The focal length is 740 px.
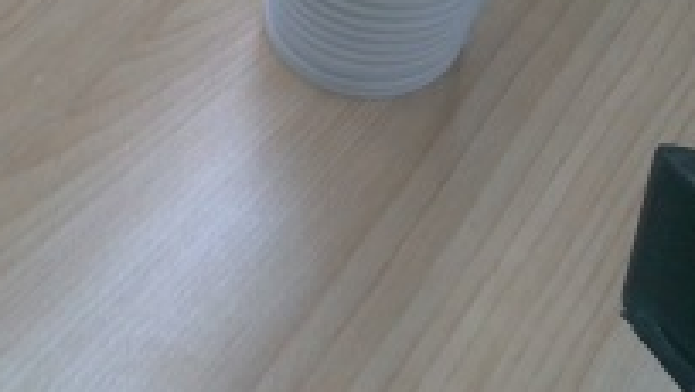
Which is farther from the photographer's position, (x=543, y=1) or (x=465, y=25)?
(x=543, y=1)

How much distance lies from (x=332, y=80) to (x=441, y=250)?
0.07m

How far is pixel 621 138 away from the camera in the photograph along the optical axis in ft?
0.86

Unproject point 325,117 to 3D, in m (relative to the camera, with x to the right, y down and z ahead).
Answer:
(-0.008, -0.027, 0.251)

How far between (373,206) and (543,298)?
0.189 ft

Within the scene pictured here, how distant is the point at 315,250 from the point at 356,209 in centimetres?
1.9

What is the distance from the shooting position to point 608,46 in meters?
0.28

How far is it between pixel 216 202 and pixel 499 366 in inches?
3.83

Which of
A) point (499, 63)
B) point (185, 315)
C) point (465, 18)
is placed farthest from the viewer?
point (499, 63)

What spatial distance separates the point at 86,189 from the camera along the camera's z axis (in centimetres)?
22.9

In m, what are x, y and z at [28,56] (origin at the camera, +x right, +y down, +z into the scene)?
(-0.113, -0.050, 0.248)

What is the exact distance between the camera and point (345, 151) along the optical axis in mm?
247

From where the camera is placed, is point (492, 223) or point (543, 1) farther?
point (543, 1)

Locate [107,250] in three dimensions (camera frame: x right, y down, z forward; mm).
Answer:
(-74, 17, 221)

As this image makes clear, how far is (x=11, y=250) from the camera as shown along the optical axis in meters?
0.22

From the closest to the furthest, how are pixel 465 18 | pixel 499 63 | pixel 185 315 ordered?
pixel 185 315, pixel 465 18, pixel 499 63

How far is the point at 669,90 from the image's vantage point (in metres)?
0.27

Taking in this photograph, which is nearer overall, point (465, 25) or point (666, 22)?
point (465, 25)

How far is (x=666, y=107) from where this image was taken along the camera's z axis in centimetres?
27.0

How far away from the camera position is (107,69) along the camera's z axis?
24.9 cm

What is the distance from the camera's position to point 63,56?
25.0 centimetres

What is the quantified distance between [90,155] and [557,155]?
15.4 centimetres

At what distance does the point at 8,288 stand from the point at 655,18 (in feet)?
0.80
